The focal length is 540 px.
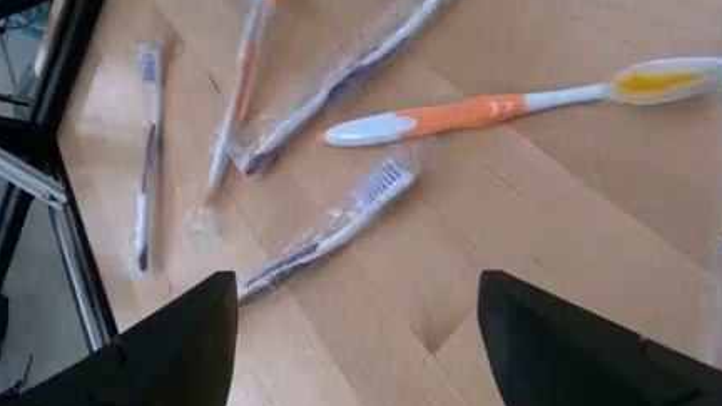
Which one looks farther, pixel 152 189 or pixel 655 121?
pixel 152 189

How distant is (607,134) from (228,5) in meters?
0.287

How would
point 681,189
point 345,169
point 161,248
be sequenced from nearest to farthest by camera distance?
point 681,189
point 345,169
point 161,248

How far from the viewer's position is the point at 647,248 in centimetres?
18.3

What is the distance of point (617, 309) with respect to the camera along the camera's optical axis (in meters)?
0.187

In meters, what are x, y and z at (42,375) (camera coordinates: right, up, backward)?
(-1.796, -0.971, -2.892)

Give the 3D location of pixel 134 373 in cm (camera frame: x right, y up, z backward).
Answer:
(-2.7, -2.0, -6.2)

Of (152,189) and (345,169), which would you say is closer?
(345,169)

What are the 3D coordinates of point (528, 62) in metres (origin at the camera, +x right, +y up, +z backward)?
(0.066, 0.056, -0.220)

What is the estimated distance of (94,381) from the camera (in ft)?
0.198

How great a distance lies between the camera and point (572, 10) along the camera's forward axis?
0.211m

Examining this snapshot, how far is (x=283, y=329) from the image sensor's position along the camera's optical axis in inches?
11.77

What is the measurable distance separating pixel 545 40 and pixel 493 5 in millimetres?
31

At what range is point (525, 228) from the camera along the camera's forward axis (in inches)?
8.36

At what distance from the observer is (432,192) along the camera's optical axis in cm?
24.3

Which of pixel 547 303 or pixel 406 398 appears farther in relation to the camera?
pixel 406 398

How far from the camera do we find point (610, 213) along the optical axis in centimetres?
19.2

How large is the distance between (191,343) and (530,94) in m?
0.177

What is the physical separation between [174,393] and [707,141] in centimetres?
17.5

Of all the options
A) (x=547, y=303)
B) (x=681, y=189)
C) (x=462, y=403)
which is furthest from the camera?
(x=462, y=403)

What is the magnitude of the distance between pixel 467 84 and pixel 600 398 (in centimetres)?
18.4

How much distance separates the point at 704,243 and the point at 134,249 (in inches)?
14.63

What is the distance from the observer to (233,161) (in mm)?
328
